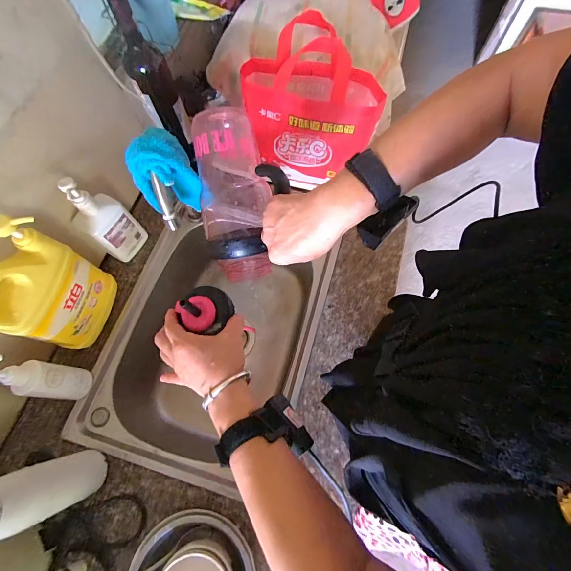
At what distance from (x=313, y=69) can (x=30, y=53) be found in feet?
1.38

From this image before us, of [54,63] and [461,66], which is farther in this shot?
[461,66]

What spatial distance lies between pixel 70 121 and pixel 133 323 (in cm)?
36.0

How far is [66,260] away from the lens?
1.551ft

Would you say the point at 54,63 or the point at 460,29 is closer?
the point at 54,63

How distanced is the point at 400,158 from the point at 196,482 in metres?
0.56

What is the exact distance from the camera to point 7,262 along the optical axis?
1.353 feet

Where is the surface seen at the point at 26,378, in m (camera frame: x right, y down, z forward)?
(-0.377, 0.136, 0.459)

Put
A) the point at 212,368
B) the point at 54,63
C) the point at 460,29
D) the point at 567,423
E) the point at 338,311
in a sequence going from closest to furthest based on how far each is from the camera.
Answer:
the point at 567,423 < the point at 212,368 < the point at 54,63 < the point at 338,311 < the point at 460,29

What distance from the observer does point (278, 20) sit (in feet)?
1.98

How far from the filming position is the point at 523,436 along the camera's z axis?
0.18 m

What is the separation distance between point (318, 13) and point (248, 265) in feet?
1.68

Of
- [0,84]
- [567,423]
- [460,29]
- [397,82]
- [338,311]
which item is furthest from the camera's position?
[460,29]

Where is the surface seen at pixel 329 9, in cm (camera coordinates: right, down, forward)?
(8.4, -53.1, 58.6)

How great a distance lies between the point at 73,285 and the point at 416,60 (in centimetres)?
176.4

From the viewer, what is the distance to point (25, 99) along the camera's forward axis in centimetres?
40.7

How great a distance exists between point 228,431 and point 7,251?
40.8cm

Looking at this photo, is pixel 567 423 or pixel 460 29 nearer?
pixel 567 423

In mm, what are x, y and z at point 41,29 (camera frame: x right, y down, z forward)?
(-311, -327, 399)

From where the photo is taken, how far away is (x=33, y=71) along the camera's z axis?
40.5 centimetres

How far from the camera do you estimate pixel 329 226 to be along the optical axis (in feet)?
1.04

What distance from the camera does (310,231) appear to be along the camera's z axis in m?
0.32

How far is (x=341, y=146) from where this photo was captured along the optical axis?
0.55 m
